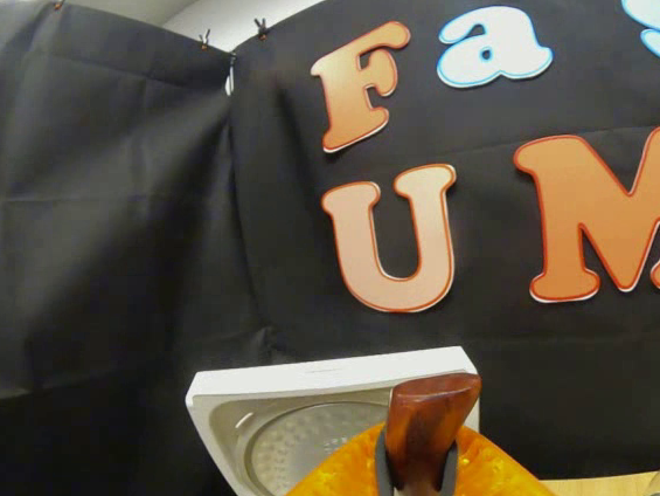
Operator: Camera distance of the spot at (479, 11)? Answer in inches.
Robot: 23.8 in from the camera.
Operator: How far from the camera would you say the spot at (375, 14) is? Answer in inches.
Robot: Close to 30.0 in.
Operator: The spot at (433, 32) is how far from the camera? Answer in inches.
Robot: Somewhere near 26.4 in.
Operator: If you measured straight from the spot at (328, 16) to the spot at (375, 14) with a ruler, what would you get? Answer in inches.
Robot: Roughly 6.3 in.
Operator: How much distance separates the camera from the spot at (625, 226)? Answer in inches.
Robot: That's 18.0 in.
